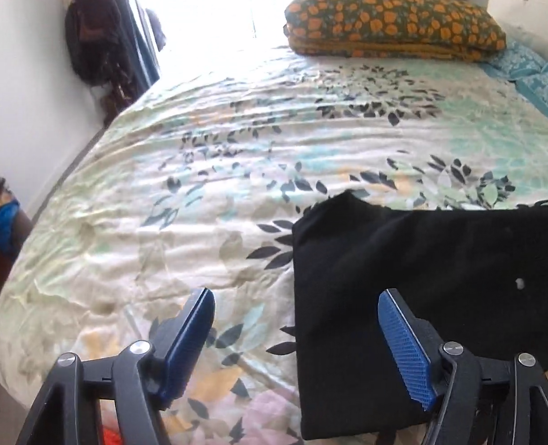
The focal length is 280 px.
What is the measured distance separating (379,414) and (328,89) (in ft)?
2.41

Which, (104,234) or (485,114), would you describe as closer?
(104,234)

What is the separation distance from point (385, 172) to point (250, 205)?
0.719ft

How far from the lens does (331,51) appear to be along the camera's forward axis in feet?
3.04

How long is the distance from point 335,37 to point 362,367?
105.3cm

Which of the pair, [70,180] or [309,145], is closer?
[309,145]

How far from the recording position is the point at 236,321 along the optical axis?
0.885 ft

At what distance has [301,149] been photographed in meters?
0.48

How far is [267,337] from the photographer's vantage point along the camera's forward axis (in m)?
0.26

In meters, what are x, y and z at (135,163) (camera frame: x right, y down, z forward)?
(-0.318, -0.134, 0.568)

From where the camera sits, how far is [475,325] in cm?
17.9

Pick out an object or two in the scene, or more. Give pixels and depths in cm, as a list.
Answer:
- black pants (432, 304): 20.3 cm

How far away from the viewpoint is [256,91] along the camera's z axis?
73.1 cm

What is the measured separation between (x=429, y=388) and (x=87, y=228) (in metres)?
0.56

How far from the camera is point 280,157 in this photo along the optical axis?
0.47m

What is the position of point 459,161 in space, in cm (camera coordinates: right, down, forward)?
(33.4, -11.1, 41.1)

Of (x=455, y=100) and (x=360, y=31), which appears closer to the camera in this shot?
(x=455, y=100)

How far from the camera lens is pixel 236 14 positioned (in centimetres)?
234.0
